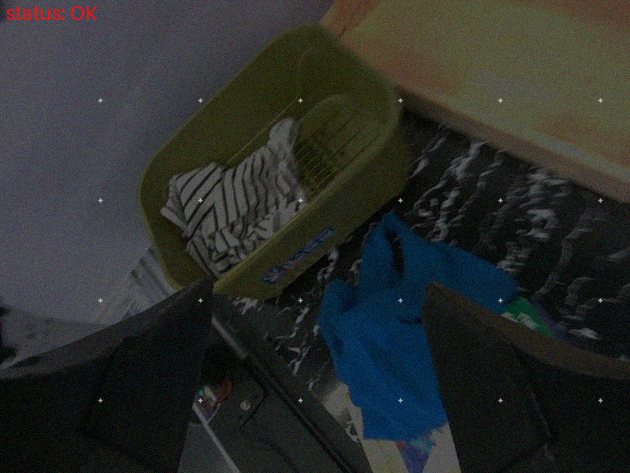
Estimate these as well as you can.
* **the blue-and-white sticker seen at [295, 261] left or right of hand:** Left
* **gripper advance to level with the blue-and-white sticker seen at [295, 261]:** 0.25 metres
